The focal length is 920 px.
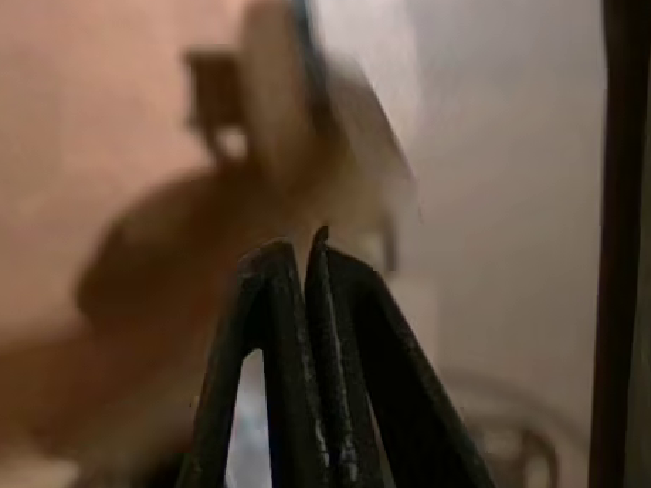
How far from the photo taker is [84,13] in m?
0.260

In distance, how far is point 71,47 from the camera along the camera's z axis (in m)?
0.264

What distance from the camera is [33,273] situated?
290 millimetres

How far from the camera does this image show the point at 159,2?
257 mm

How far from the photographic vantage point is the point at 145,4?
10.14 inches

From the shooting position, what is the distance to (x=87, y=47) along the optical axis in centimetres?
26.4

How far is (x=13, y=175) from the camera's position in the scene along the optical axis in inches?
11.02

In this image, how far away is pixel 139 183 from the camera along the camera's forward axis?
0.912ft
